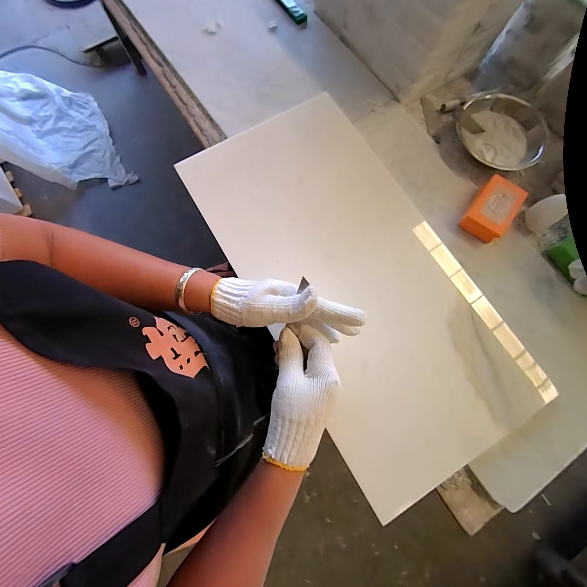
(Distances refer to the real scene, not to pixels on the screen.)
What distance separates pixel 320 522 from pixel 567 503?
1.12m

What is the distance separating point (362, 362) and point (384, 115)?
17.85 inches

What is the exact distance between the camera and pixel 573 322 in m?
0.41

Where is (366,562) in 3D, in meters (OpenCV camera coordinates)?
(0.295, 1.086, 1.069)

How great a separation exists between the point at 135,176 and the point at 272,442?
1617 mm

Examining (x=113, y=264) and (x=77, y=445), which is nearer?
(x=77, y=445)

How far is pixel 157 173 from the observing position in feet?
4.65

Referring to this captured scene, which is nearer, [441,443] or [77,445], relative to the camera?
[77,445]

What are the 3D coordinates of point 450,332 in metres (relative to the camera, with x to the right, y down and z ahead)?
(0.228, 0.057, 0.384)

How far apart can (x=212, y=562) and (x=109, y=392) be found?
205 millimetres

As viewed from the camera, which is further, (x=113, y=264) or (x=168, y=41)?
(x=168, y=41)

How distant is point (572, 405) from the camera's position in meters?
0.38

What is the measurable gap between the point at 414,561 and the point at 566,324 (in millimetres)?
1220

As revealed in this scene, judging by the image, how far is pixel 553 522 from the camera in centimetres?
114.5

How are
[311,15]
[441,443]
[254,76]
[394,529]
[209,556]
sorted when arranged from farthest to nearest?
[394,529] > [311,15] > [254,76] > [441,443] > [209,556]

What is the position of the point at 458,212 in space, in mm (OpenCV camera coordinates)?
(278, -137, 449)

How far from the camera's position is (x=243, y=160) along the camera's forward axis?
0.47 metres

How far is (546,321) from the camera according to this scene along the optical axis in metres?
0.41

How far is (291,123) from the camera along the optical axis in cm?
47.4

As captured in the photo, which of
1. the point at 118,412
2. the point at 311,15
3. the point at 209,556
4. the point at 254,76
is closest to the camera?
the point at 118,412

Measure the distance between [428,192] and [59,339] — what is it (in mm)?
516

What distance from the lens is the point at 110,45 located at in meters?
1.54

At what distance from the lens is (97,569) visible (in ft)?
0.44
